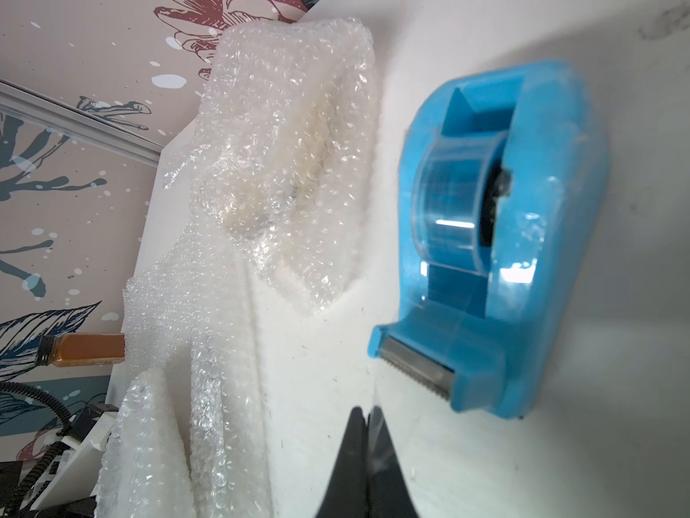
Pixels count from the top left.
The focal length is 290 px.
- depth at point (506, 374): 8.4 cm.
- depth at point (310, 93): 16.2 cm.
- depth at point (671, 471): 7.0 cm.
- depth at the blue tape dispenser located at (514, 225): 7.6 cm.
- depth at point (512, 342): 8.2 cm.
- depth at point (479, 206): 7.6 cm.
